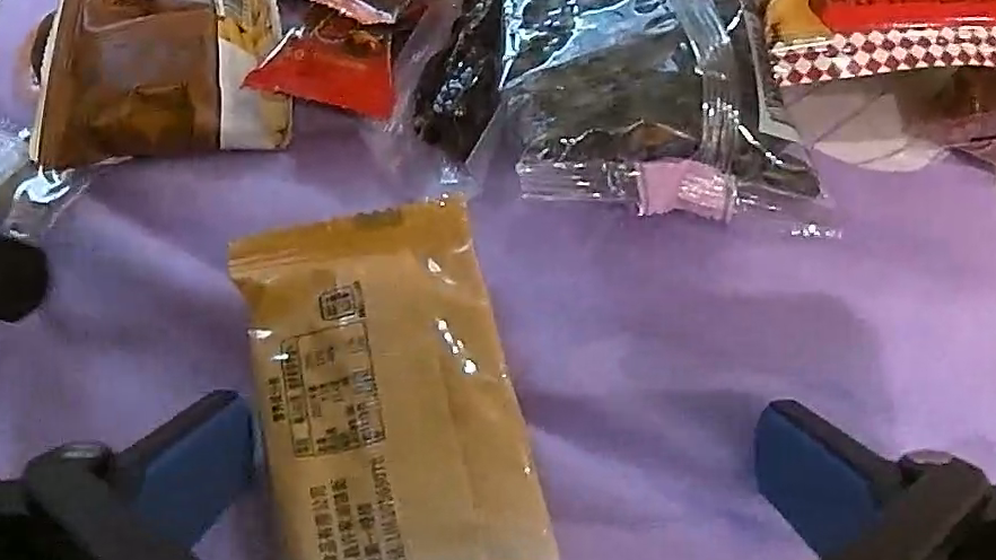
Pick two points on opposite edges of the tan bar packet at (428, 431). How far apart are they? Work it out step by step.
Physical span ~ 4.6 cm
Edges: (267, 464), (520, 413)
Apparent span = sqrt((520 - 267)**2 + (464 - 413)**2) = 258 px
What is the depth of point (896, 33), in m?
0.153
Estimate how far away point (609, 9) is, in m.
0.193
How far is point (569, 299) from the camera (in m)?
0.174
